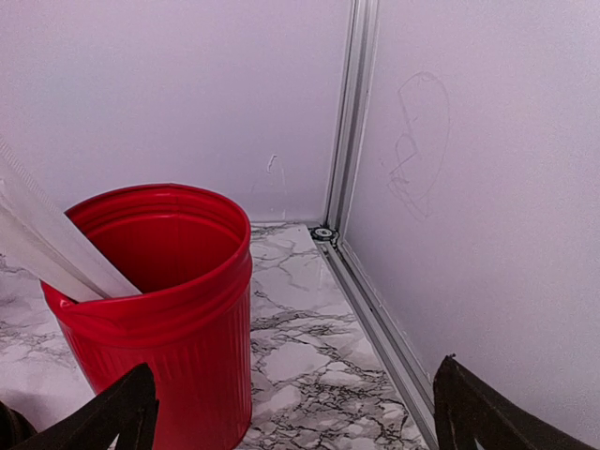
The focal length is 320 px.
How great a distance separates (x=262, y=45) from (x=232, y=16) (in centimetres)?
6.0

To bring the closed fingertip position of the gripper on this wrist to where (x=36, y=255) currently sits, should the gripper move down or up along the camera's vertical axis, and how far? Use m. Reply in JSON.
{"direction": "up", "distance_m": 0.042}

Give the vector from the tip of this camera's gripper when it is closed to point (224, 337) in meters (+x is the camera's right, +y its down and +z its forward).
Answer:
(-0.030, -0.002, 0.037)

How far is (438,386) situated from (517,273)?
0.165m

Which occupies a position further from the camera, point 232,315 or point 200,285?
point 232,315

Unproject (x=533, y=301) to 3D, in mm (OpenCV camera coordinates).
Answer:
(174, 57, 184)

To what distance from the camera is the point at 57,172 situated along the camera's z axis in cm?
40.8

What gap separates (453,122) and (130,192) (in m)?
0.275

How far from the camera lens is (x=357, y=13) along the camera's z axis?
0.394 meters

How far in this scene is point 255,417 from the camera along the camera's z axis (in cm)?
20.7

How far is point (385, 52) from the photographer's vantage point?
37.6 cm

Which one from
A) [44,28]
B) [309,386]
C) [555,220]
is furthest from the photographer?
[44,28]

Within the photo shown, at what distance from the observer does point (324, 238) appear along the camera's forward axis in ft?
1.634

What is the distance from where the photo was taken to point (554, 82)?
0.155 meters

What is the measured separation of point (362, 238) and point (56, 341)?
1.354 ft

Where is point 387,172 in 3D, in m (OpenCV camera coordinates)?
(0.122, -0.063, 0.398)

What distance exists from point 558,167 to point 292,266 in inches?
11.93

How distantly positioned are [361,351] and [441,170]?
0.189 meters

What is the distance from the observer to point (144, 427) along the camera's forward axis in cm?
8.1

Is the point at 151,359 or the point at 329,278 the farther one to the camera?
the point at 329,278

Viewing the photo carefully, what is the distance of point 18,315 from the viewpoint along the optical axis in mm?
245

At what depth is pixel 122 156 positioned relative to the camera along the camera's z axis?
0.426m

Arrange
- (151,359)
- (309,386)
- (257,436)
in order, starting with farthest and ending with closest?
(309,386) > (257,436) > (151,359)

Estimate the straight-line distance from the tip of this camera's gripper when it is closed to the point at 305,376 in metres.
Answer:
0.171

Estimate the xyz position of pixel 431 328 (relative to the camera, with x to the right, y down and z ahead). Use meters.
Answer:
(0.146, 0.111, 0.305)

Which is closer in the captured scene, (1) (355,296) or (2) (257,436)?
(2) (257,436)

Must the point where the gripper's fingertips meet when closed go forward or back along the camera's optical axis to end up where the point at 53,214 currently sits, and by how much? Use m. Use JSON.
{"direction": "back", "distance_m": 0.017}
